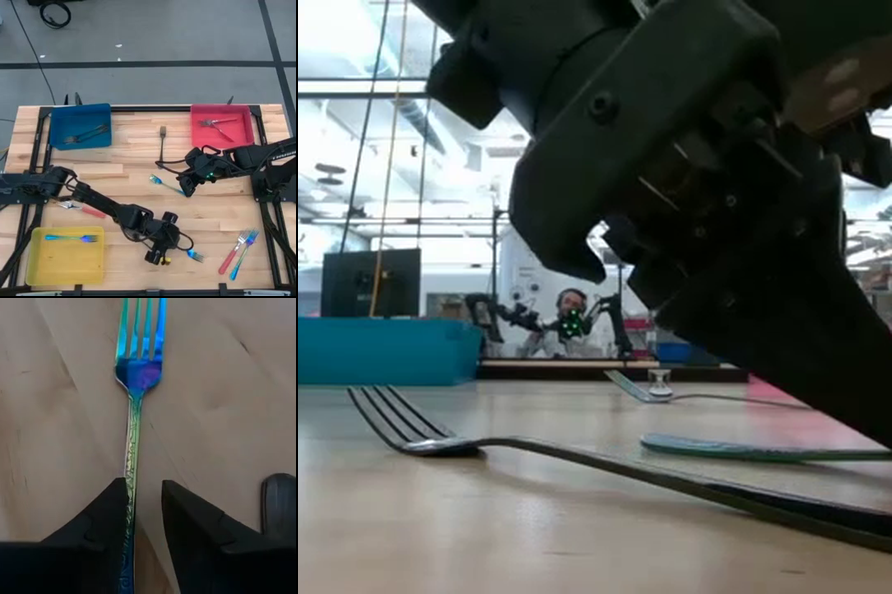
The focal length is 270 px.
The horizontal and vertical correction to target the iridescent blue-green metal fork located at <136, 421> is 5 mm to the left and 28 mm up.
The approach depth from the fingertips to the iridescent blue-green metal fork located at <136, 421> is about 12 mm.
